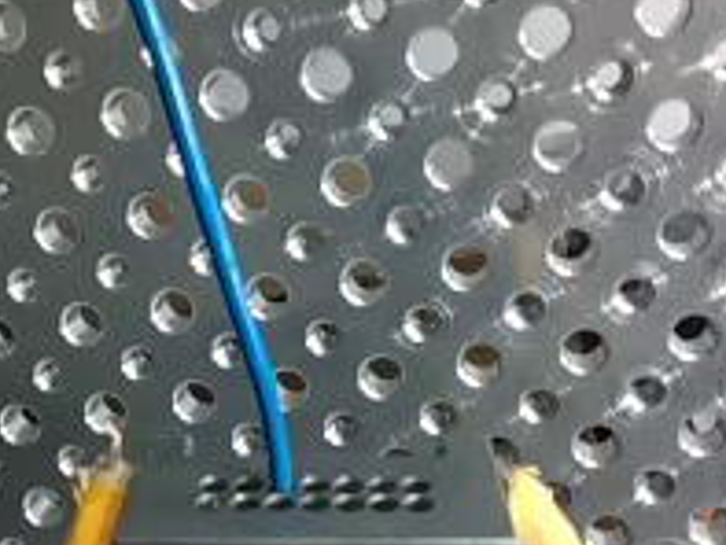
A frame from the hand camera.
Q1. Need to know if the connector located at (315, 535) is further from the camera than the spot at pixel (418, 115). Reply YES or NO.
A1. NO.

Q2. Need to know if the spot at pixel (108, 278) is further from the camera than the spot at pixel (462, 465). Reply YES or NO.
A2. YES.

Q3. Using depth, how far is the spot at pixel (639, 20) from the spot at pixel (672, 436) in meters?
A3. About 0.080 meters.

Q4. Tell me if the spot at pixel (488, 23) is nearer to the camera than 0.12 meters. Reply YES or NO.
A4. NO.

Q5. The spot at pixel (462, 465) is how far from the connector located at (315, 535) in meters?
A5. About 0.020 meters.

